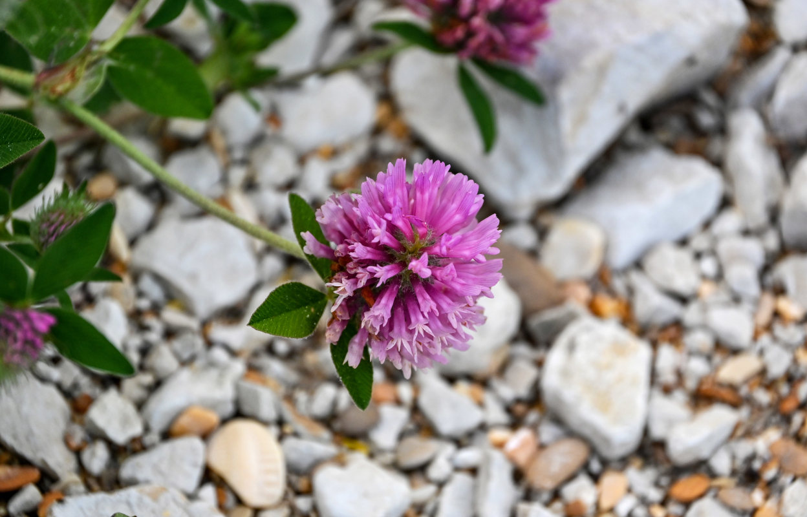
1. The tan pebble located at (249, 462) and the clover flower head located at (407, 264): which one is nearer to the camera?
The clover flower head.
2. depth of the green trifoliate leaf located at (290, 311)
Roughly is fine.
16 centimeters.
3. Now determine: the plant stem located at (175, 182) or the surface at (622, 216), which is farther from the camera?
The surface at (622, 216).
